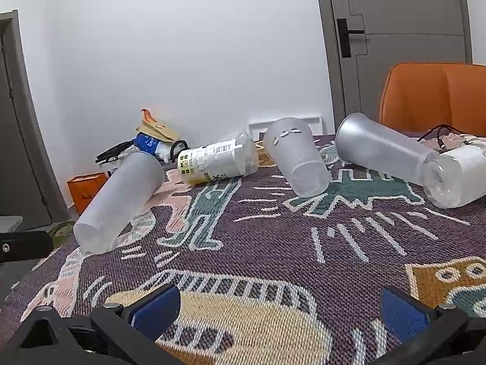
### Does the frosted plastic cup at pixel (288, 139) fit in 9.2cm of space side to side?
Yes

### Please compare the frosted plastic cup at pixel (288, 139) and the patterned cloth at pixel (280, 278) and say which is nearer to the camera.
The patterned cloth

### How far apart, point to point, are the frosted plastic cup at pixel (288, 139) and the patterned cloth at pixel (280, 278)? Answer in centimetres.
24.4cm

